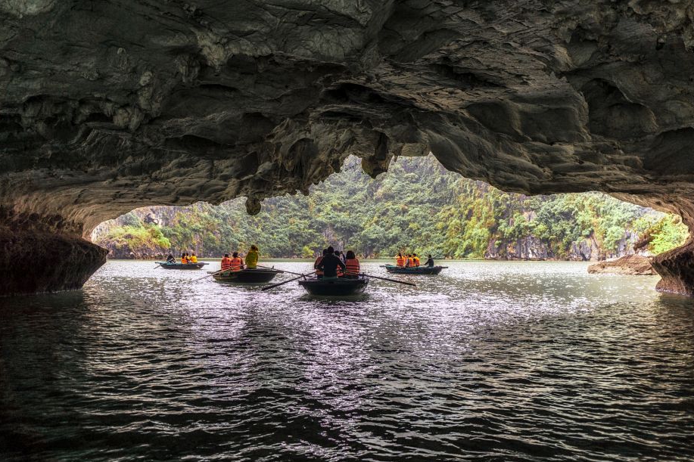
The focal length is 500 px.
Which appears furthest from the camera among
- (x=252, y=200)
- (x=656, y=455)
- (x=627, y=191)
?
(x=252, y=200)

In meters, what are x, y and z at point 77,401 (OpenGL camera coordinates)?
(-3.59, -2.27, -6.70)

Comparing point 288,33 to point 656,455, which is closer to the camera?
point 656,455

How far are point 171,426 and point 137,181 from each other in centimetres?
1455

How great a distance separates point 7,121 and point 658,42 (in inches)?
565

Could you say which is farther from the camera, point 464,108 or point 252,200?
point 252,200

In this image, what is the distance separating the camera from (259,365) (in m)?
8.84

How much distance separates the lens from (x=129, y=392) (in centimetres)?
717

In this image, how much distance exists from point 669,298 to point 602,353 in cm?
1348

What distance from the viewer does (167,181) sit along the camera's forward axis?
19206 millimetres

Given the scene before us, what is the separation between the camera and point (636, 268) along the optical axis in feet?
142

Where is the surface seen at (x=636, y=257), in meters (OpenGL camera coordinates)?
(26.07, -2.38, -45.01)

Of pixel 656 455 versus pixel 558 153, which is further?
pixel 558 153

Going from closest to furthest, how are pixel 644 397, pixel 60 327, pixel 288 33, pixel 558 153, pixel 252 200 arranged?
pixel 644 397
pixel 288 33
pixel 60 327
pixel 558 153
pixel 252 200

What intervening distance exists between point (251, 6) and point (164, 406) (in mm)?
6115

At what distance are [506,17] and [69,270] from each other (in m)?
20.4

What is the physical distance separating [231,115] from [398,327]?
7082mm

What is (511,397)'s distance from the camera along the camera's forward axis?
23.0 feet

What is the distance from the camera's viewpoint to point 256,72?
433 inches

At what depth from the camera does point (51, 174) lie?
645 inches

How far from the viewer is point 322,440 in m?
5.51

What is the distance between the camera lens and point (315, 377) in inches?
317

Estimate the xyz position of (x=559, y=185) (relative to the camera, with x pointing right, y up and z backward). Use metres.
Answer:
(8.20, 1.75, -19.29)
